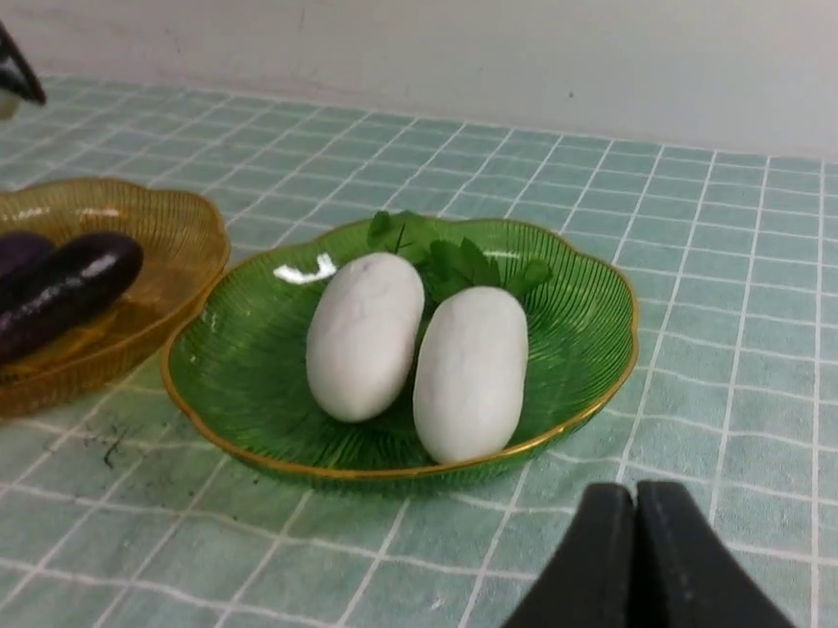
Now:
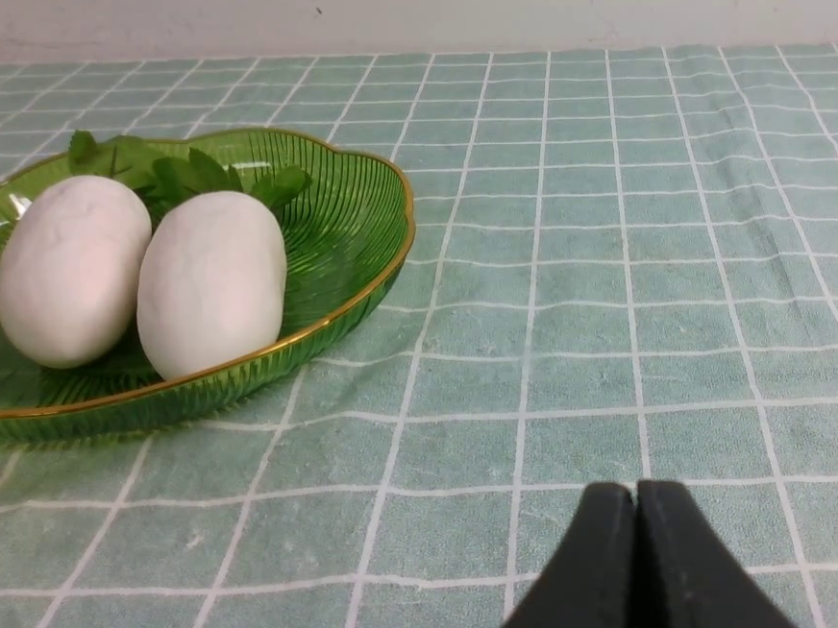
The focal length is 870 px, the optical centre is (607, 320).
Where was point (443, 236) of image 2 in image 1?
[655, 344]
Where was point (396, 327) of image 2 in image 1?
[607, 429]
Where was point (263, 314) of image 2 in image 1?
[509, 408]
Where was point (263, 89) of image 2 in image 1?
[514, 164]
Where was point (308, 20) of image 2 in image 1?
[557, 101]
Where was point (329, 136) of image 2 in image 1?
[565, 222]
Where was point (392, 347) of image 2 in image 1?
[603, 448]
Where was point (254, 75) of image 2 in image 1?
[505, 146]
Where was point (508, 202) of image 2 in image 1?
[715, 316]
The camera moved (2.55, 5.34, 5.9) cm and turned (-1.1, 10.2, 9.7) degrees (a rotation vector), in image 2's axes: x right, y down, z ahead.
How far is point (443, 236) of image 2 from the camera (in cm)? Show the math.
In image 1: (655, 344)
Lens distortion: small
Without the rotation = (655, 344) rotated by (1.1, -10.2, -9.7) degrees = (502, 332)
Shift in y = 332 - 236 = 96 px
Pixels from centre = 332 - 320 = 12 px
Depth = (focal length * move down - pixels from centre * move ahead) / shift = (870 * 5.34 - 12 * 5.9) / 96 = (4645.8 - 70.8) / 96 = 4575 / 96 = 47.7 cm
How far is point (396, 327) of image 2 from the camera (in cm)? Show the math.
In image 1: (607, 429)
Lens distortion: small
Without the rotation = (607, 429) rotated by (1.1, -10.2, -9.7) degrees = (469, 425)
Shift in y = 425 - 327 = 98 px
Pixels from centre = 425 - 320 = 105 px
Depth = (focal length * move down - pixels from centre * move ahead) / shift = (870 * 5.34 - 105 * 5.9) / 98 = (4645.8 - 619.5) / 98 = 4026.3 / 98 = 41.1 cm
